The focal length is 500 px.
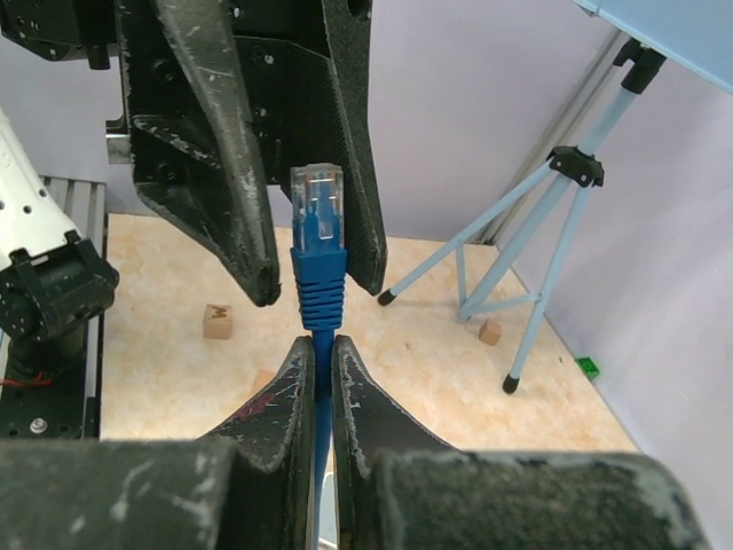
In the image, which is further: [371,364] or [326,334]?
[371,364]

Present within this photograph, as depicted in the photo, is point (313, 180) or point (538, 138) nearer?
point (313, 180)

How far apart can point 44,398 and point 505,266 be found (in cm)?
57.1

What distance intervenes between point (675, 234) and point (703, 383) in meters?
0.212

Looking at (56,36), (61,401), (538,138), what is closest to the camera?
(56,36)

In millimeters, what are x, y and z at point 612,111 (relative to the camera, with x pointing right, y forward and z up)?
(269, 556, 179)

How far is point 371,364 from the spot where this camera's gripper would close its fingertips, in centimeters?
51.3

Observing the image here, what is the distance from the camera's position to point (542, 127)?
89.3 cm

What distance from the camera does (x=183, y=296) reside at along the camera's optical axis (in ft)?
2.016

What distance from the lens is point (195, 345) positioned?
570mm

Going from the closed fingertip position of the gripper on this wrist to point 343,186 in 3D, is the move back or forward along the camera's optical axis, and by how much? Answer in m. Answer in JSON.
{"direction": "back", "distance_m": 0.020}

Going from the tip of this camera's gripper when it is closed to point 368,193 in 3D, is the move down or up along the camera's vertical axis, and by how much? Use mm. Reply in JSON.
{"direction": "up", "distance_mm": 42}

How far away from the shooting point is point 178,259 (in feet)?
2.153

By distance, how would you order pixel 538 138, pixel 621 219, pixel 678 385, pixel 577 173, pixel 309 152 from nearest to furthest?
pixel 309 152 → pixel 577 173 → pixel 678 385 → pixel 621 219 → pixel 538 138

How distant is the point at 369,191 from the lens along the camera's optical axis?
0.126 m

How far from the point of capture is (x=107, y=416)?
0.472 m

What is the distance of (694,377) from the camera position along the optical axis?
702 mm

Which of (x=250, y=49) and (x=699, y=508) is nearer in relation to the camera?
(x=250, y=49)

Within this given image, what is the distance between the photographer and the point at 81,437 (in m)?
0.444

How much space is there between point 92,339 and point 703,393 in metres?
0.781

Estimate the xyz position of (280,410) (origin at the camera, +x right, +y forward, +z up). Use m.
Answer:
(-0.016, 0.089, -0.024)

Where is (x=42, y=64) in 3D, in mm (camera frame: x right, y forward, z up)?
(-390, 572, 253)

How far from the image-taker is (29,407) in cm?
44.0

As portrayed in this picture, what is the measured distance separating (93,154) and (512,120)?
66.5cm

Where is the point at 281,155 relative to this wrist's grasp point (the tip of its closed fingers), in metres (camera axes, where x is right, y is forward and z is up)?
(-0.018, 0.021, 0.063)

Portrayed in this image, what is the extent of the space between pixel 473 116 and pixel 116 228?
0.578 m

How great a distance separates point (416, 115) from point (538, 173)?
26.0 centimetres
